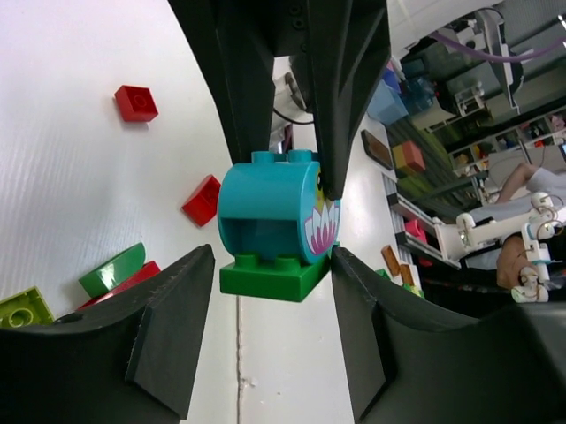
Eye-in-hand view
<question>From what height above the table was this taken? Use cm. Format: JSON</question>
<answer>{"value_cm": 30.6}</answer>
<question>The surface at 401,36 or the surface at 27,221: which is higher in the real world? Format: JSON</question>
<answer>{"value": "surface at 401,36"}</answer>
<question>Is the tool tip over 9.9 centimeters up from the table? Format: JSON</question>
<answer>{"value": true}</answer>
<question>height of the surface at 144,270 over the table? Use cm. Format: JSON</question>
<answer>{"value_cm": 2.9}</answer>
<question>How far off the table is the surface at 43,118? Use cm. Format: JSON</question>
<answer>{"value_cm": 0.0}</answer>
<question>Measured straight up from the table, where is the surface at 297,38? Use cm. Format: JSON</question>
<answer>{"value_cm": 24.0}</answer>
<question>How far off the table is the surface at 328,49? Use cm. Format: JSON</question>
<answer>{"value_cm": 26.7}</answer>
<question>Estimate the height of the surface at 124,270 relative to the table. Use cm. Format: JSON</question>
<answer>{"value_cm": 2.8}</answer>
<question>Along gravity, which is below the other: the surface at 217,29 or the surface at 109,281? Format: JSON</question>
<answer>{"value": "surface at 109,281"}</answer>
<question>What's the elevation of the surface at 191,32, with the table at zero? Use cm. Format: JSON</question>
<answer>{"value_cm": 22.7}</answer>
